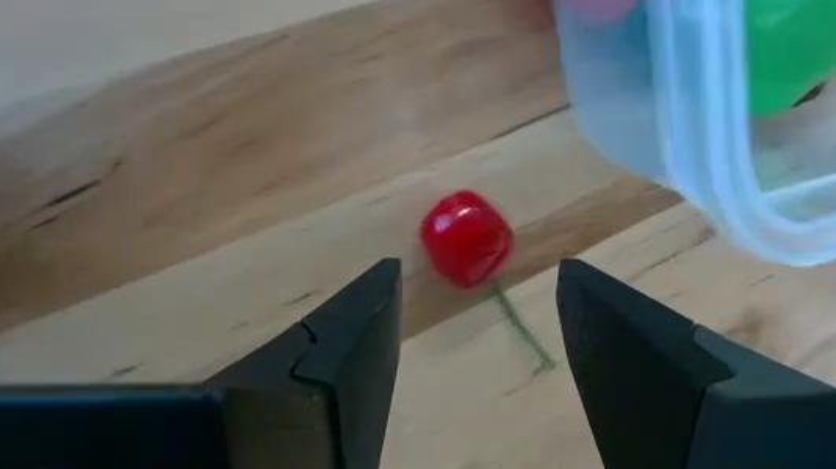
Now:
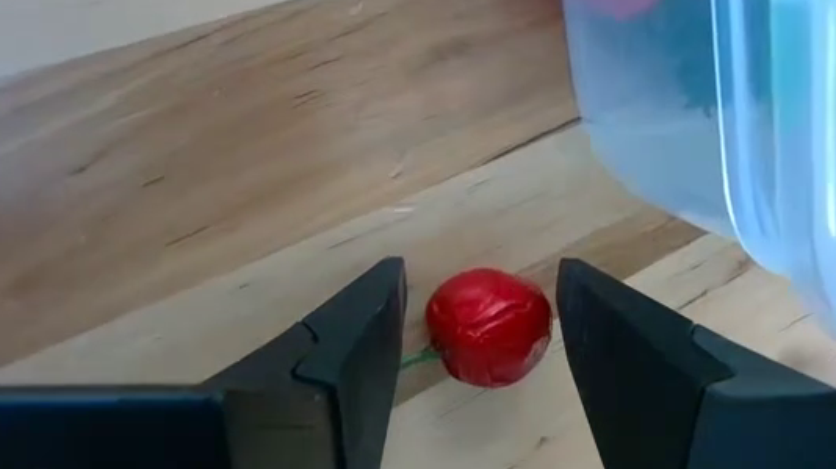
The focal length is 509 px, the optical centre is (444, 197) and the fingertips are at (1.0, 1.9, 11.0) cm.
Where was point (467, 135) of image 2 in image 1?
[478, 116]
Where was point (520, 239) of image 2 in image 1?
[520, 202]
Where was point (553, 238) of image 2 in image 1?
[548, 202]
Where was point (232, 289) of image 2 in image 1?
[297, 232]
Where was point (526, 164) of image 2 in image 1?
[527, 141]
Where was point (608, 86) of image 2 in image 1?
[590, 80]
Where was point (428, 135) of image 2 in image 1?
[447, 116]
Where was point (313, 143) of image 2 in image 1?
[360, 120]
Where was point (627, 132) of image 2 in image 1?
[605, 115]
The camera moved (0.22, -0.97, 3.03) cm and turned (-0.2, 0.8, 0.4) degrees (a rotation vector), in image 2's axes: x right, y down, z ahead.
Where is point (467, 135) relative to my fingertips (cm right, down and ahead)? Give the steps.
In image 1: (478, 116)
Lens distortion: small
Without the rotation = (478, 116) rotated by (0.2, -0.8, -0.4) degrees = (470, 114)
Parallax in y = 114 - 135 = -21 px
Pixels from centre = 114 - 197 = -83 px
Depth = (focal length * move down - pixels from centre * move ahead) / parallax = (509 * (-0.97) - (-83) * 3.03) / (-21) = (-493.73 - (-251.49)) / (-21) = -242.24 / (-21) = 11.5 cm
Right of the camera = (x - centre x) * depth / focal length = (467 - 444) * 11.5 / 509 = 0.5 cm
Down from the camera = (y - centre y) * depth / focal length = (135 - 197) * 11.5 / 509 = -1.4 cm
From the fingertips = (right, down, depth) - fingertips = (0.5, -1.4, 11.5) - (1.0, 1.9, 11.0) = (-0.5, -3.3, 0.5) cm
Between the fingers? no
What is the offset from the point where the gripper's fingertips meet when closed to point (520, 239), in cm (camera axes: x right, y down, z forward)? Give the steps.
In image 1: (520, 202)
Lens distortion: small
Without the rotation = (520, 202) rotated by (0.2, -0.8, -0.4) degrees = (513, 200)
Parallax in y = 200 - 239 = -39 px
Pixels from centre = 200 - 197 = 3 px
Depth = (focal length * move down - pixels from centre * move ahead) / parallax = (509 * (-0.97) - 3 * 3.03) / (-39) = (-493.73 - 9.09) / (-39) = -502.82 / (-39) = 12.9 cm
Right of the camera = (x - centre x) * depth / focal length = (520 - 444) * 12.9 / 509 = 1.9 cm
Down from the camera = (y - centre y) * depth / focal length = (239 - 197) * 12.9 / 509 = 1.1 cm
From the fingertips = (right, down, depth) - fingertips = (1.9, 1.1, 12.9) - (1.0, 1.9, 11.0) = (0.9, -0.8, 1.9) cm
Between the fingers? no
